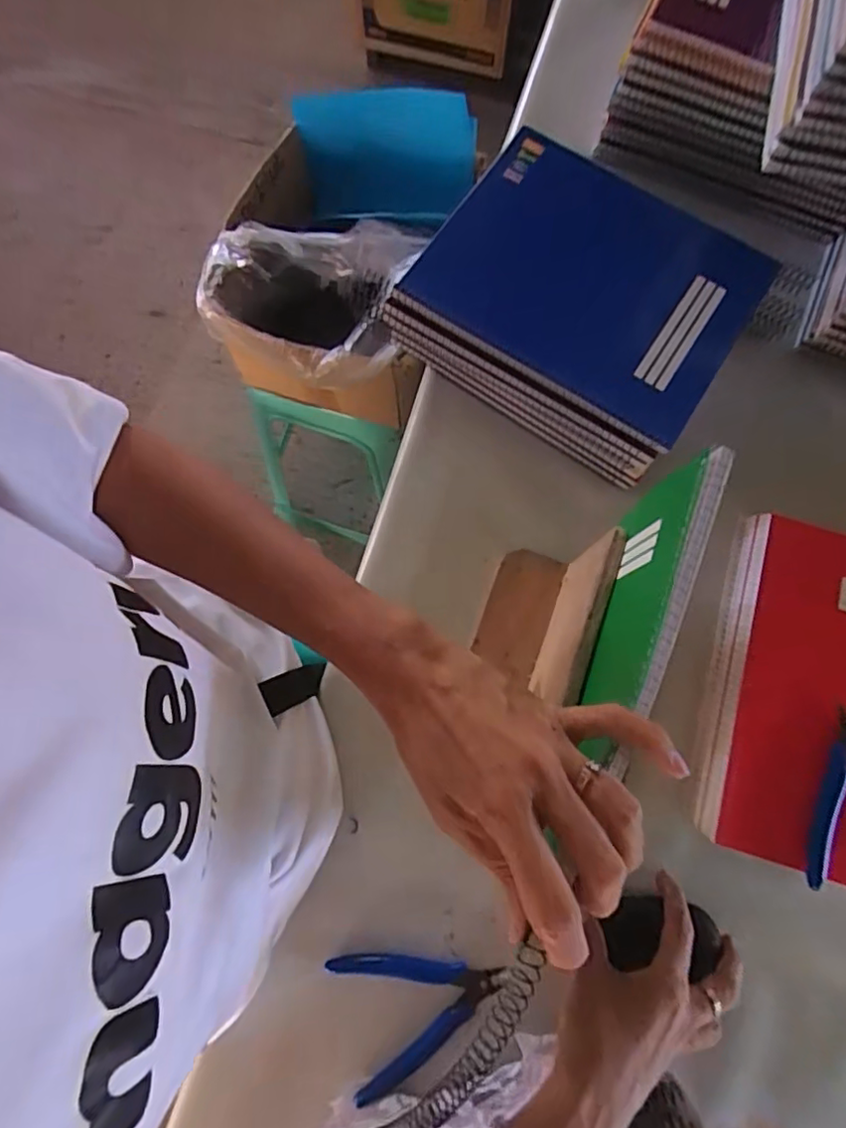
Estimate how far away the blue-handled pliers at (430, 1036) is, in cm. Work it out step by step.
Opposite edges: (326, 970), (503, 970)
Physical size across the view: about 12.4 cm
Size in the image = 503 - 326 = 177 px
Focal length: about 590 px
Depth = focal length * physical size / size in the image = 590 * 12.4 / 177 = 41.3 cm
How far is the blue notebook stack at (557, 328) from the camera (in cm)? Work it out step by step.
Opposite edges: (444, 223), (710, 384)
Physical size across the view: about 27.0 cm
Size in the image = sqrt((710 - 444)^2 + (384 - 223)^2) = 311 px
Depth = focal length * physical size / size in the image = 590 * 27.0 / 311 = 51.2 cm
